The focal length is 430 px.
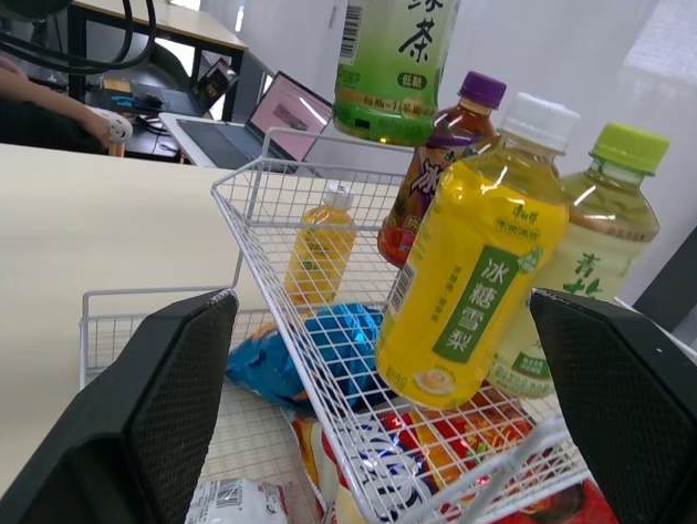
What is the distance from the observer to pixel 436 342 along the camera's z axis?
0.733 ft

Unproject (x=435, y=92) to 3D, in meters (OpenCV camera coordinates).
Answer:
(0.051, -0.099, 0.252)

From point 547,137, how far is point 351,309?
22.7 centimetres

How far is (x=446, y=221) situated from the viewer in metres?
0.200

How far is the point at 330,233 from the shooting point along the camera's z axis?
0.455m

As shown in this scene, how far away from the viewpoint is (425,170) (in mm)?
319

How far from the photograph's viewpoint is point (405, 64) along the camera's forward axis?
9.25 inches

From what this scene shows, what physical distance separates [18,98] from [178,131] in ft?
1.201

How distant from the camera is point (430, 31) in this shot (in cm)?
23.0

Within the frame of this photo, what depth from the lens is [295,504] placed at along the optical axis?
0.333 metres

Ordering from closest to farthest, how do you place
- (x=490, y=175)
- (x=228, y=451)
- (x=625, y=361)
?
(x=625, y=361) < (x=490, y=175) < (x=228, y=451)

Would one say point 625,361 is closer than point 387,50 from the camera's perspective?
Yes

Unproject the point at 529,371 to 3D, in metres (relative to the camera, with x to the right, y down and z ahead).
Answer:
(0.104, 0.063, 0.247)

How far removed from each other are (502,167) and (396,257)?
160 mm

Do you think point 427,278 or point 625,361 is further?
point 427,278

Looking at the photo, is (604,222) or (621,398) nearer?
(621,398)

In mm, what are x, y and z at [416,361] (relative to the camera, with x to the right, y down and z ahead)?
(36, 54, 232)

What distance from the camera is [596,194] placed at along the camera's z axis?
0.213 m

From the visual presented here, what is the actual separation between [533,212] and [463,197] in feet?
0.103

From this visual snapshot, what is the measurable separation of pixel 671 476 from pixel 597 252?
0.574 feet

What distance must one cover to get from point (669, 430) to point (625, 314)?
0.023 meters

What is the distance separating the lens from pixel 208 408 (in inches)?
3.24

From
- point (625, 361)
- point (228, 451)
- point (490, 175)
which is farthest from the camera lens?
point (228, 451)
